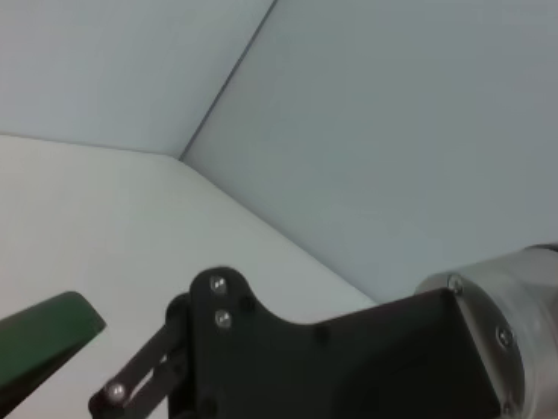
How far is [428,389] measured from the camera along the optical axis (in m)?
0.28

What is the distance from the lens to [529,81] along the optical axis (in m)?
0.79

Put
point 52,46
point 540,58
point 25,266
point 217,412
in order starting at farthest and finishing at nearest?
point 540,58, point 52,46, point 25,266, point 217,412

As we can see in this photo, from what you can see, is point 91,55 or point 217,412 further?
point 91,55

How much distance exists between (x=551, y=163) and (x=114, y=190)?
0.37 m

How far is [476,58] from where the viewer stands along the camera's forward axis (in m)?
0.81

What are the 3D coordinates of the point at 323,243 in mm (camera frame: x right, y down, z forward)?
(42, 32, 861)

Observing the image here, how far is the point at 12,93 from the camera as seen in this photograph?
2.060ft

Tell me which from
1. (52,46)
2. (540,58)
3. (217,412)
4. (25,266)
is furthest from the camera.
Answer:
(540,58)

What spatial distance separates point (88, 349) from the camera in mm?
451

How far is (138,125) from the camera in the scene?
0.80 metres

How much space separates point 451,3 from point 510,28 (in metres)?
0.06

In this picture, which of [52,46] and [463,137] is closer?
[52,46]

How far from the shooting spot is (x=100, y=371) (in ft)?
1.44

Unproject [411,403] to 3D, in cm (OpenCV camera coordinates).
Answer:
(3.9, 5.7, 27.6)

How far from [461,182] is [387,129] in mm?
82

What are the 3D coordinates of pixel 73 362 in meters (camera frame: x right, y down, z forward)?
(-0.095, 0.071, 0.432)

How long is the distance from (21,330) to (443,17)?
0.64m

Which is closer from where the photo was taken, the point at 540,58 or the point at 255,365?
the point at 255,365

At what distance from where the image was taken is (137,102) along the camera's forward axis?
2.548 ft

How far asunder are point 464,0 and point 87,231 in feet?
1.34

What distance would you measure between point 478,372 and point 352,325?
4.3cm

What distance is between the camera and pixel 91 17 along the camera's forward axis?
0.65 m
